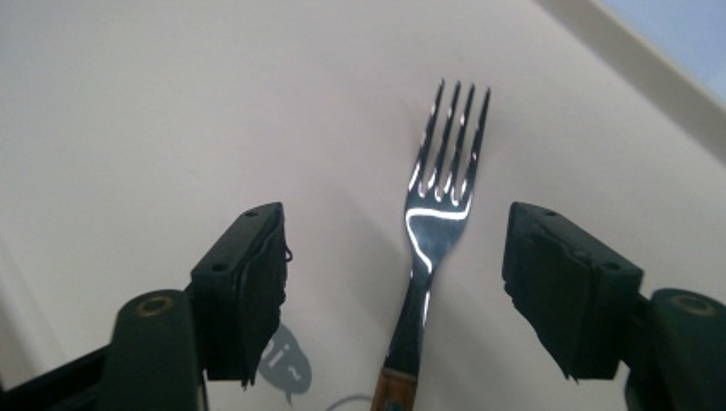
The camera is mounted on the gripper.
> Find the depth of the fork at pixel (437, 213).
Depth: 148 millimetres.
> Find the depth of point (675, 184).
Depth: 141 millimetres.
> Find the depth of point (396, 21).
Depth: 167 millimetres.
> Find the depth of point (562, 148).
Depth: 148 millimetres.
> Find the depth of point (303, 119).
Depth: 162 millimetres.
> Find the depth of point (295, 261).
Depth: 149 millimetres.
